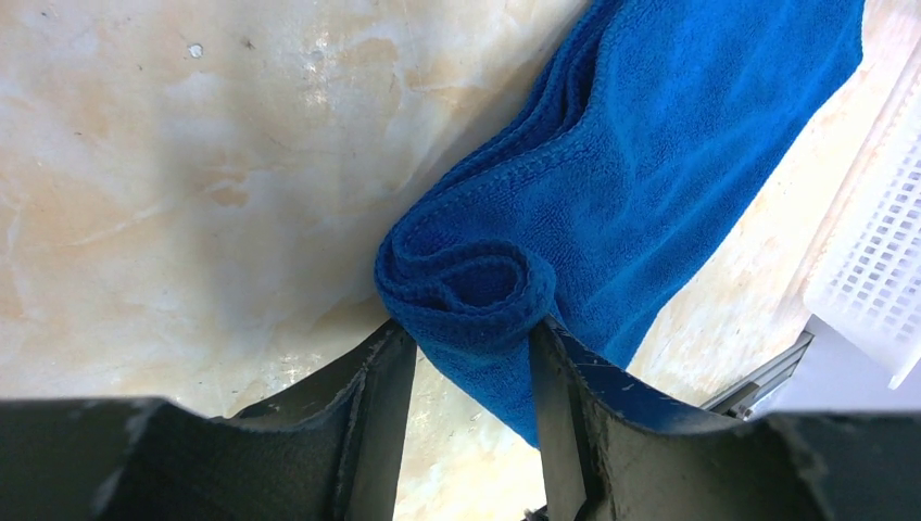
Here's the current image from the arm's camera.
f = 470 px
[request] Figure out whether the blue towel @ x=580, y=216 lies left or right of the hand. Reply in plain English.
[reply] In this image, the blue towel @ x=580, y=216 sits on the gripper's right.
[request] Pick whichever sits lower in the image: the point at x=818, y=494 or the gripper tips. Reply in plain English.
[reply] The point at x=818, y=494 is lower in the image.
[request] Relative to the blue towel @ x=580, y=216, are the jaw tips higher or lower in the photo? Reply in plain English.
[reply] The jaw tips are lower in the photo.
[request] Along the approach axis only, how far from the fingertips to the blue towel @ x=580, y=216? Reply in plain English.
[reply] Ignoring sideways offset, the blue towel @ x=580, y=216 is ahead of the fingertips along the approach axis by 3.1 cm.
